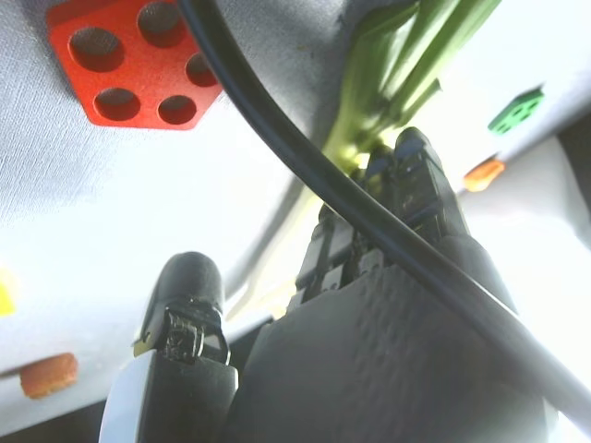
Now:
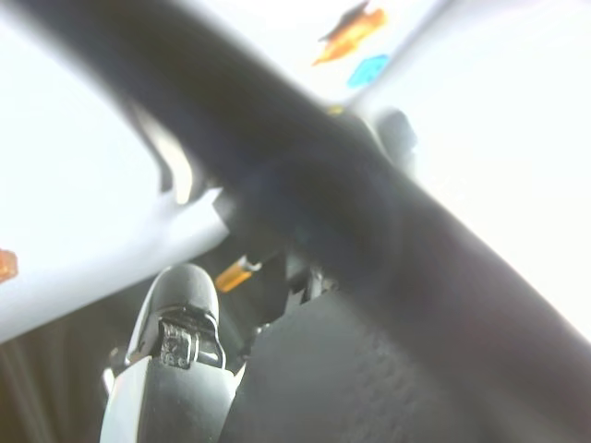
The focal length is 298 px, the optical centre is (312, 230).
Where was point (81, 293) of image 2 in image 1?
[62, 405]
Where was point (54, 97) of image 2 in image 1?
[223, 251]
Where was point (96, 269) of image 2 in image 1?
[100, 380]
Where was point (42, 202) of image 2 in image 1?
[137, 318]
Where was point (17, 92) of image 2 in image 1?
[209, 248]
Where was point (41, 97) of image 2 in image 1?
[217, 251]
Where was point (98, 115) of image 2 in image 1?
[232, 262]
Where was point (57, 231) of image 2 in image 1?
[119, 342]
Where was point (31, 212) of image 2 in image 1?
[123, 325]
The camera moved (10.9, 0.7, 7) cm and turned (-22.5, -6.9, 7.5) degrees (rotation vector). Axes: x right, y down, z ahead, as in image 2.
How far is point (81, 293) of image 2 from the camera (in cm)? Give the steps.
Same point in image 1: (62, 405)
Lens distortion: too large to triangulate
Depth by eye ≈ 57.2 cm
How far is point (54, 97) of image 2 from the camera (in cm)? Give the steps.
Same point in image 1: (223, 251)
Lens distortion: small
Corrected for the turn = (223, 251) rotated by (22.5, 6.9, -7.5) degrees = (254, 141)
Disparity in x = 254 - 54 = 200 px
Pixels from centre = 254 - 312 = -58 px
Depth = (focal length · move right - pixels from centre · move ahead) / disparity = (298 · 10.9 - (-58) · 7) / 200 = (3248.2 - (-406)) / 200 = 3654.2 / 200 = 18.3 cm
